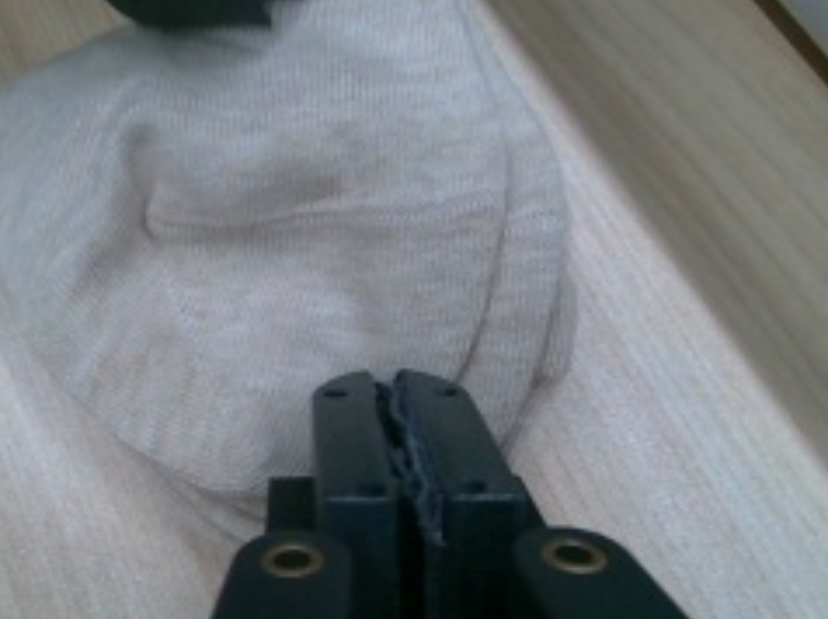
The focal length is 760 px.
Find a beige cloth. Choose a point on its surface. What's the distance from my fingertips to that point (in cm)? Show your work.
Where the fingertips would meet: pixel (378, 426), depth ≈ 11.2 cm
Beige cloth: pixel (266, 206), depth ≈ 9.2 cm
Forward = object depth - fingertip depth = 9.2 - 11.2 = -2.0 cm
Right of the fingertips ≈ -1.5 cm
Down from the fingertips ≈ -2.8 cm
Straight-line distance = sqrt(forward^2 + right^2 + down^2) = sqrt((-2.0)^2 + (-1.5)^2 + (-2.8)^2) = 3.8 cm
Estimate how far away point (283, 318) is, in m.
0.095
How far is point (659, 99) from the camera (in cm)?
13.8
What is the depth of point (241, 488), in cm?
9.4
